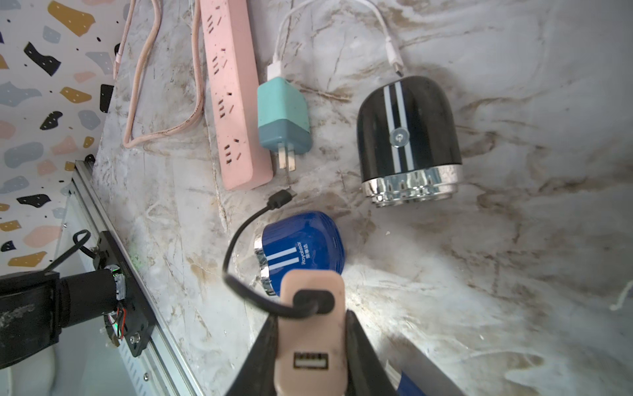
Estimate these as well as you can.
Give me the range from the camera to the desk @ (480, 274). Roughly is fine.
Approximately 13 centimeters
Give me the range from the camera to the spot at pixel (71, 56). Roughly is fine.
Approximately 40 centimeters
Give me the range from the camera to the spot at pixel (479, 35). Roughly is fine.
Approximately 13 centimeters
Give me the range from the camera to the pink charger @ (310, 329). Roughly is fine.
Approximately 8 centimeters
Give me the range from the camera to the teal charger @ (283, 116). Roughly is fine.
Approximately 16 centimeters
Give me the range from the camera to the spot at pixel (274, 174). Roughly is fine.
Approximately 21 centimeters
